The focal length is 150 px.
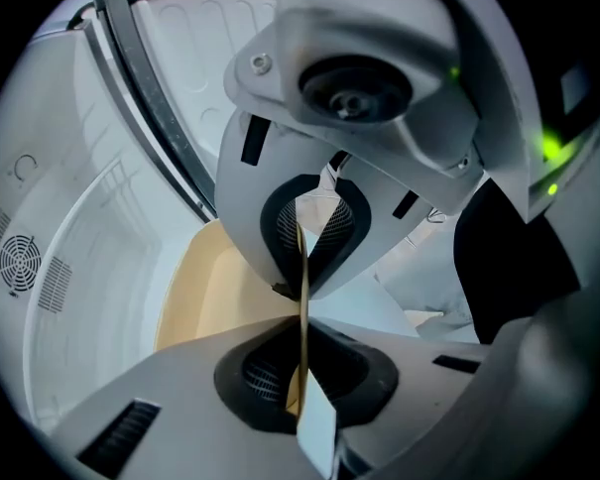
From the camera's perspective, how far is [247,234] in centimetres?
8.5

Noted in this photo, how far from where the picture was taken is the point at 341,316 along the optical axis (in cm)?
22.3

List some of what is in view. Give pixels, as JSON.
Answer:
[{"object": "yellow tray", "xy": [209, 298]}]

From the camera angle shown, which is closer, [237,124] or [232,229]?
[237,124]

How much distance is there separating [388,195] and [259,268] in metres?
0.090

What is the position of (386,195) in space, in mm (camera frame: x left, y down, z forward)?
(-42, -22, 66)

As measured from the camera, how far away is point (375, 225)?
0.077 metres

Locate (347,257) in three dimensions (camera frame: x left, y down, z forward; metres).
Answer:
(-0.031, 0.011, 0.093)

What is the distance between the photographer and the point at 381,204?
0.069 metres

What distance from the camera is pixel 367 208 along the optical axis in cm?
7.2

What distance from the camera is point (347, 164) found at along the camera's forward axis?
60 millimetres

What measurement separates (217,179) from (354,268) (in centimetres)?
9.7

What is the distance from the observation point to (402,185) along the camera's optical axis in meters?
0.061

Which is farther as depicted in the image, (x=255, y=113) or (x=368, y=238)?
(x=368, y=238)

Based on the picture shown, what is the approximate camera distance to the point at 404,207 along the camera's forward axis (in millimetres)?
68

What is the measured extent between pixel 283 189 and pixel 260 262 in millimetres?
52

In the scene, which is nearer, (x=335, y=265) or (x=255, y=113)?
(x=255, y=113)

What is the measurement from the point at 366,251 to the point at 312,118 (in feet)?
0.251
